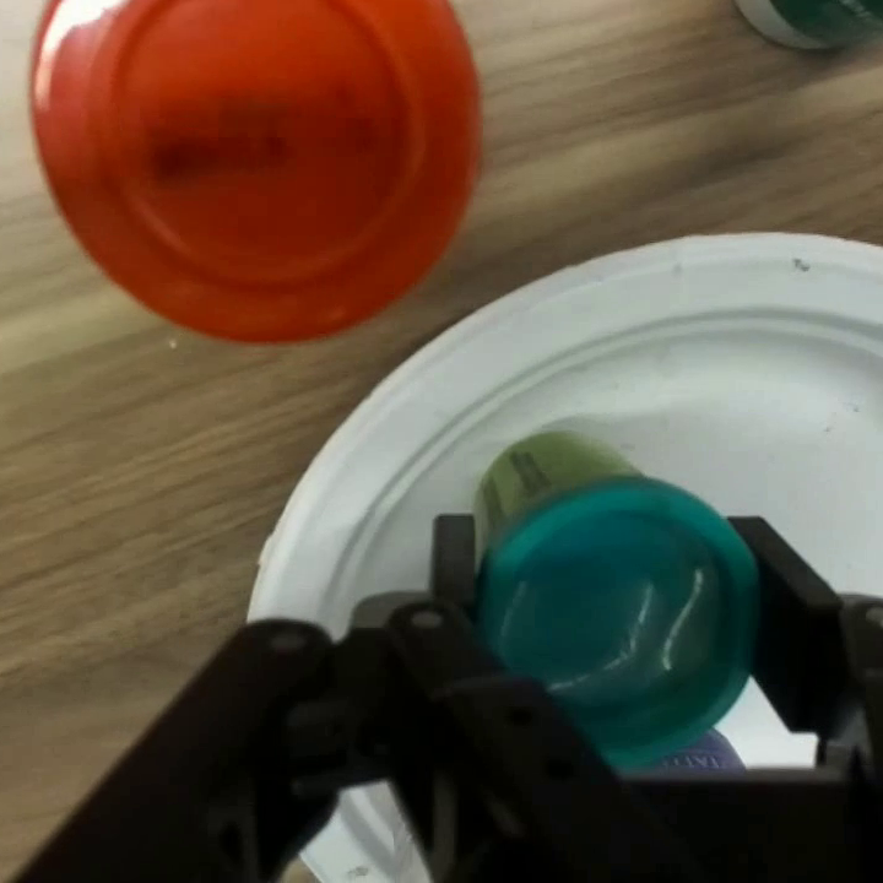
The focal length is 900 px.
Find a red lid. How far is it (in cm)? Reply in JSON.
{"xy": [256, 160], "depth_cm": 8.9}
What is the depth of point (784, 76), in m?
0.194
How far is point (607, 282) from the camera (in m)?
0.182
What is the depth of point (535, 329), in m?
0.185
